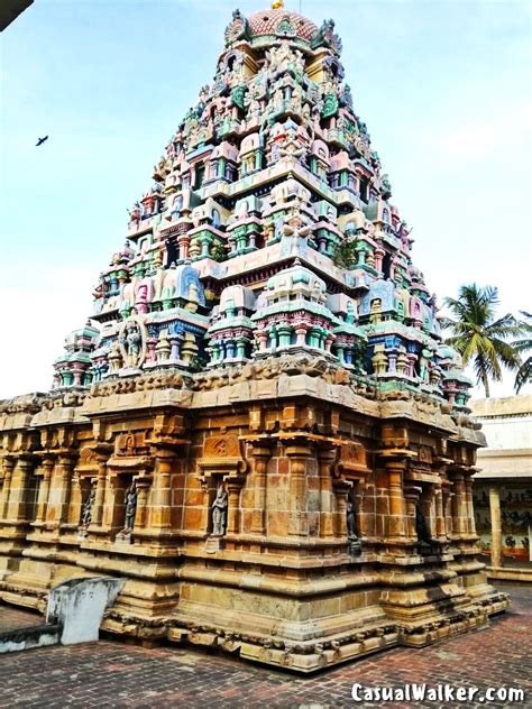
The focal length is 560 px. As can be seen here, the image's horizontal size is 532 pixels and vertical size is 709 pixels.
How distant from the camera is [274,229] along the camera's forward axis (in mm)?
13953

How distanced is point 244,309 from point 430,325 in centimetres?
663

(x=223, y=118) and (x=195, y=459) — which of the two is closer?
(x=195, y=459)

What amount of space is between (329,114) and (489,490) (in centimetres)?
1620

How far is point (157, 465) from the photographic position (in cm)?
1131

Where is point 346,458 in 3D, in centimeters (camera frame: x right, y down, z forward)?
(158, 204, 1098)

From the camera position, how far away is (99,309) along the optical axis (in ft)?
57.4

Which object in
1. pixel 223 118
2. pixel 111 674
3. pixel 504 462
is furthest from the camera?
pixel 504 462

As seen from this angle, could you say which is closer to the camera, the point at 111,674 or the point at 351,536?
the point at 111,674

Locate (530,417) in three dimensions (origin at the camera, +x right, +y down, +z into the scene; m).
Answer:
(11.28, 2.71, 23.81)

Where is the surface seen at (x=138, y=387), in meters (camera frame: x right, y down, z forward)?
(-2.72, 0.71, 11.92)

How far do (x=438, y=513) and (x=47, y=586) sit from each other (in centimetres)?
947

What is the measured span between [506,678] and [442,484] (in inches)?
240

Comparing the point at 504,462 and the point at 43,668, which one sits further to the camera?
the point at 504,462

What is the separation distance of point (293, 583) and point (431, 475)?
5247 millimetres

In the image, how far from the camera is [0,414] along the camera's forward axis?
16453 mm

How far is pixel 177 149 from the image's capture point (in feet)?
63.1

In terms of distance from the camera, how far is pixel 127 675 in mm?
8250

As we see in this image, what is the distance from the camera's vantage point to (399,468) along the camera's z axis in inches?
460

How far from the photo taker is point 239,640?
29.8ft

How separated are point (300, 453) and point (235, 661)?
3.49m

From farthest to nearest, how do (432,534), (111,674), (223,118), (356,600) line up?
(223,118) > (432,534) > (356,600) > (111,674)

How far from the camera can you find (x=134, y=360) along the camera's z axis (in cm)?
1364
